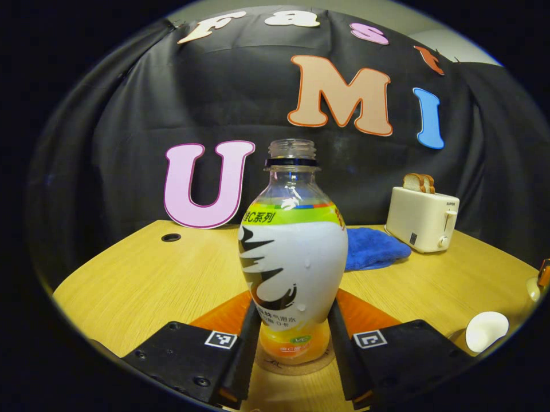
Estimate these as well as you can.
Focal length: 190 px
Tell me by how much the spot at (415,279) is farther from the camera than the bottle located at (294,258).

about 15.0cm

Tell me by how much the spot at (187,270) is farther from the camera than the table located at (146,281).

about 5.6cm

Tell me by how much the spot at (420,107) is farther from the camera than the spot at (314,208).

about 35.0cm

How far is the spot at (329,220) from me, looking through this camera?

about 8.2cm

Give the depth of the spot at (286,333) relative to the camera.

about 9.2cm

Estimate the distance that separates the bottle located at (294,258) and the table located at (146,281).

about 28.7cm

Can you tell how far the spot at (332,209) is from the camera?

about 8.7cm

